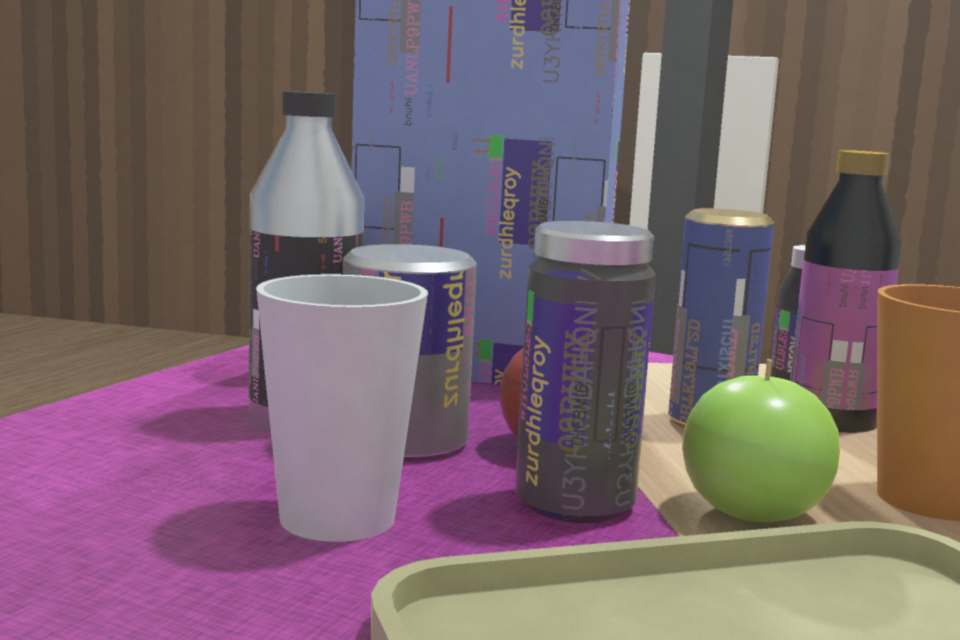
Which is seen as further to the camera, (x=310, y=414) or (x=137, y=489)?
(x=137, y=489)

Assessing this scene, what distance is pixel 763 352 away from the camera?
384.5cm

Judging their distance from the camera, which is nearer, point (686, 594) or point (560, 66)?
point (686, 594)

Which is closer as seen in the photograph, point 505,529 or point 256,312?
point 505,529

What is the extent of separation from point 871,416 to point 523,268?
243 millimetres

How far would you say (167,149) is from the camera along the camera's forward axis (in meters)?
4.147

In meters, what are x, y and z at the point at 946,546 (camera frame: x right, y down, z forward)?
(0.206, 0.100, 0.490)

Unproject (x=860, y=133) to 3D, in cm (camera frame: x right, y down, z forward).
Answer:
(124.6, -61.1, 364.1)

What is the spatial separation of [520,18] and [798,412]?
333mm

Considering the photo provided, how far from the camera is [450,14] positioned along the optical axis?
727 mm

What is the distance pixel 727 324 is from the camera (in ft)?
2.180

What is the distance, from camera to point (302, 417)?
0.484 m

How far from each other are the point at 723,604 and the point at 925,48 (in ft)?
11.524

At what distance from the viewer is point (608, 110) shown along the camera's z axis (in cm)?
71.6

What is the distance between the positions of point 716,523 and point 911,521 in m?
0.102

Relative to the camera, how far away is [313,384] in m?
0.477

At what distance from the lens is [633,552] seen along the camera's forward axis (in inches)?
18.49
